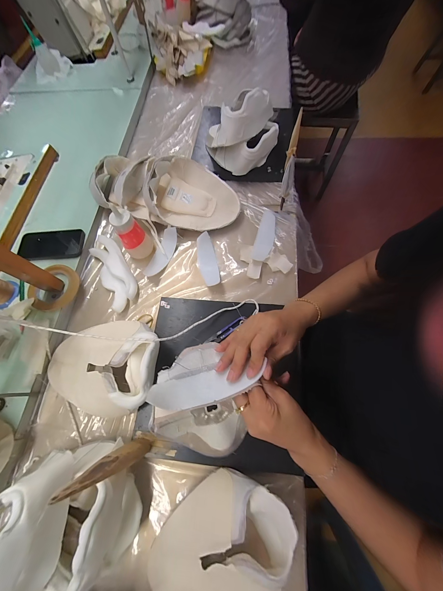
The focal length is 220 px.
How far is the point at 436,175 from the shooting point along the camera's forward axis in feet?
4.959

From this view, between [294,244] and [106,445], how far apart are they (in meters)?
0.574

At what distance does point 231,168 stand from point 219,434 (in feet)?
2.071

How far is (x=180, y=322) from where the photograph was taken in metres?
0.479

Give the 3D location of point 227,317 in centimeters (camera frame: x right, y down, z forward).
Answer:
(1.3, 4.7, 48.1)

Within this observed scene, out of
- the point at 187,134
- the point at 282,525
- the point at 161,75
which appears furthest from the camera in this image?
the point at 161,75

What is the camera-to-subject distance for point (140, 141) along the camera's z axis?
718 mm

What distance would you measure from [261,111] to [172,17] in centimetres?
86.5

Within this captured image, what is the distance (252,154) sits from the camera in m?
0.573

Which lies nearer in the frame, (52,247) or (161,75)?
(52,247)

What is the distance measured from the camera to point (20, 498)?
274 millimetres

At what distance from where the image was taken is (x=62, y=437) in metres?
0.436

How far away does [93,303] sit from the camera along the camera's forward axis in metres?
0.536

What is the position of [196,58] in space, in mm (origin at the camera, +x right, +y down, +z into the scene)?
(-91, -856, 805)

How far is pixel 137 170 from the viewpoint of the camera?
0.599 metres

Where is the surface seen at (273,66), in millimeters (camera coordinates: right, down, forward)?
(200, -884, 860)

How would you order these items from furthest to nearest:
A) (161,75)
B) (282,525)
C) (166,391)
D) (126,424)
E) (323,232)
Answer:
(323,232)
(161,75)
(126,424)
(282,525)
(166,391)

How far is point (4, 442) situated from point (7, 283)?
33.2cm

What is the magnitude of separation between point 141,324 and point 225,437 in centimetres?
25.6

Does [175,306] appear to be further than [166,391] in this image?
Yes

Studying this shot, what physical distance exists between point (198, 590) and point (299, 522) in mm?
180

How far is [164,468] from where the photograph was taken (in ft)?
1.334
